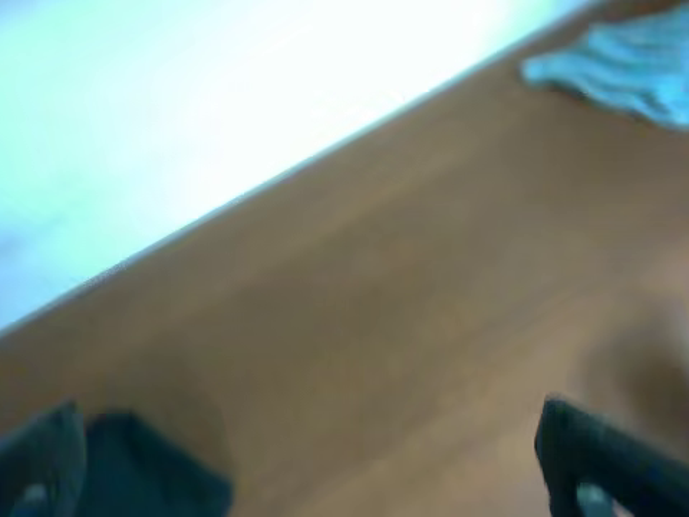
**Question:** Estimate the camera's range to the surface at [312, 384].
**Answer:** Approx. 52.9 cm

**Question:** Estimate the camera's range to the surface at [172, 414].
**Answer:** Approx. 53.2 cm

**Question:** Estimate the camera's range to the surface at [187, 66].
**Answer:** Approx. 53.5 cm

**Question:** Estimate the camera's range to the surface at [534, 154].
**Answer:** Approx. 66.4 cm

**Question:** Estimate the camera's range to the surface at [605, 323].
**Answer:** Approx. 51.9 cm

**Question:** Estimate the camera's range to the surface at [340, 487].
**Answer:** Approx. 46.6 cm

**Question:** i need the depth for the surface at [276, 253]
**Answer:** Approx. 63.7 cm

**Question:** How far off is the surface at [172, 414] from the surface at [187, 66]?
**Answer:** Approx. 40.8 cm

